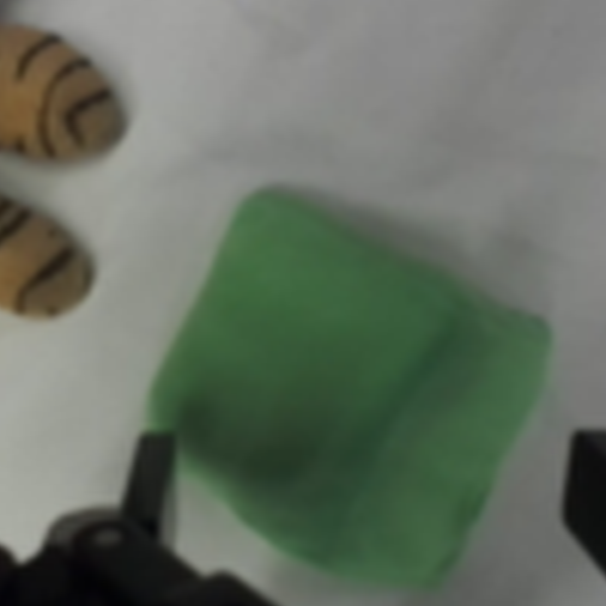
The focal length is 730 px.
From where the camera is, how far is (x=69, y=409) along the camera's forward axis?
20.4 cm

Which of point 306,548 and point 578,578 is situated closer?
point 306,548

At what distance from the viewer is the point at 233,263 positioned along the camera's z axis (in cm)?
19.4

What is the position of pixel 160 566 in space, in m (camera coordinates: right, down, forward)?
(-0.020, 0.036, 0.097)

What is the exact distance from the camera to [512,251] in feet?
0.69

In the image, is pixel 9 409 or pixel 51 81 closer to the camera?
pixel 51 81

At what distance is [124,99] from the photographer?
199 mm

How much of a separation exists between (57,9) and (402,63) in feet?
0.31

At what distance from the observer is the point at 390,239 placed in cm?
20.8

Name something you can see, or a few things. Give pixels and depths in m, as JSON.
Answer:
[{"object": "green triangle", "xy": [354, 415], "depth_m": 0.188}]

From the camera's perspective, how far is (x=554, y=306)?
214 millimetres

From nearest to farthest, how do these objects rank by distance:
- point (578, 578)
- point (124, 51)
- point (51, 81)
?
point (51, 81) → point (124, 51) → point (578, 578)

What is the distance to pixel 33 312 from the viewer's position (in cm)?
18.6

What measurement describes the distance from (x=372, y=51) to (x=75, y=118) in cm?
8.1

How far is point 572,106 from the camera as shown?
21.0 cm

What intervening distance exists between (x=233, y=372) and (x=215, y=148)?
0.06 metres

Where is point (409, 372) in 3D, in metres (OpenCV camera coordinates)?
(0.026, 0.018, 0.188)

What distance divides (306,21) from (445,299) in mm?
83
